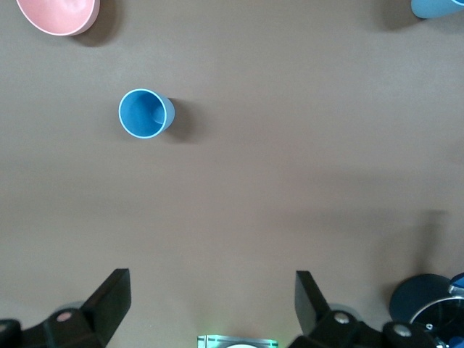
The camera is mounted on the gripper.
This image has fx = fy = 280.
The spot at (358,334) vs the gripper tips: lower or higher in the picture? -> In the picture, the spot at (358,334) appears lower than the gripper tips.
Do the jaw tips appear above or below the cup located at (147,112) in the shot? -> In the shot, the jaw tips are below the cup located at (147,112).
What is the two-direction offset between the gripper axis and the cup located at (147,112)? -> It's 153 millimeters left and 136 millimeters up.
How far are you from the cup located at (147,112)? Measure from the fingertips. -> The gap is 449 millimeters.
